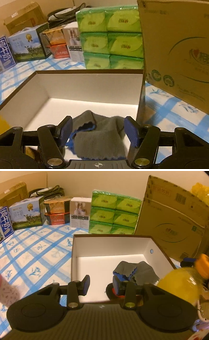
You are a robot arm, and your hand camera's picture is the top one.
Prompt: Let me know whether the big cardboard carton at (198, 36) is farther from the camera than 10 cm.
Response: Yep.

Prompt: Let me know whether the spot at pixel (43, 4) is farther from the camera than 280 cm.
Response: Nope.

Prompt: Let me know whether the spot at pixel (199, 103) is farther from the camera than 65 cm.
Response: Nope.

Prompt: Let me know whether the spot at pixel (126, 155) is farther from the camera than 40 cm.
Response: Nope.

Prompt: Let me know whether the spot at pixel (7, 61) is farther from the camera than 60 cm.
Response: Yep.

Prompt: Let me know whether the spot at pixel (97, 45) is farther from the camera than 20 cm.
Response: Yep.

